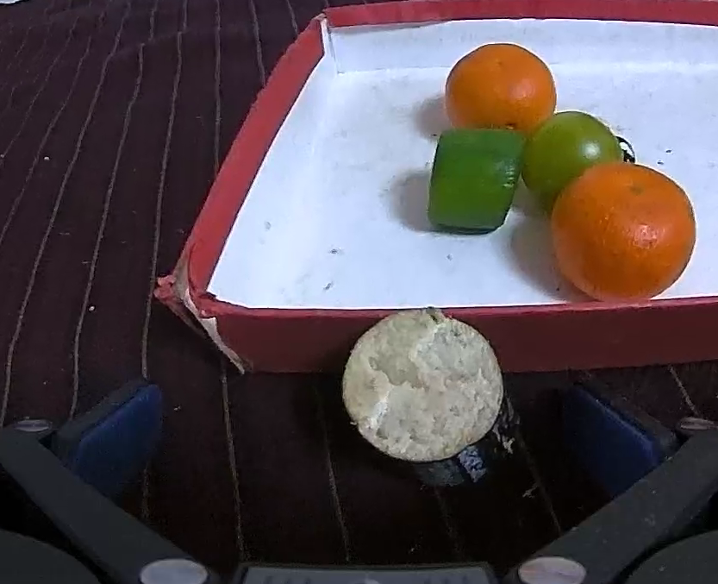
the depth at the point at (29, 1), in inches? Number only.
22.2
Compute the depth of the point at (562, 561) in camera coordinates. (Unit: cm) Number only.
6.6
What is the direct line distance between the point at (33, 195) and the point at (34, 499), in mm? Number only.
235
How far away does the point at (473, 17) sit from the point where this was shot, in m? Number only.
0.283
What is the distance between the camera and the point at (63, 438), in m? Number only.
0.105
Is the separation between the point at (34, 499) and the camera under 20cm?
yes
